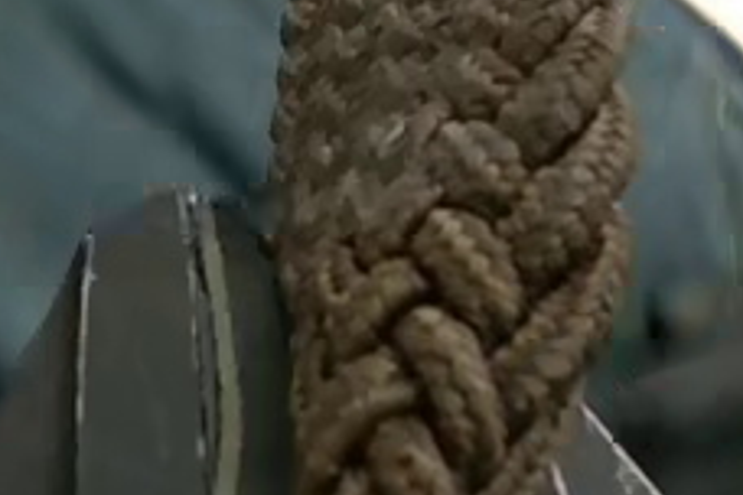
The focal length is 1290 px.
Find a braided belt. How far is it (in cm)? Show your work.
Position in the image: (457, 216)
Edge pixels: (279, 264), (620, 293)
Size in pixels = √((620 - 279)² + (293 - 264)²) = 342 px
Physical size ≈ 1.8 cm
Distance = focal length × physical size / size in pixels = 1290 × 1.8 / 342 = 6.8 cm
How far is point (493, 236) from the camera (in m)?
0.06
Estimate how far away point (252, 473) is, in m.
0.06
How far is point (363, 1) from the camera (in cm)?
8.3
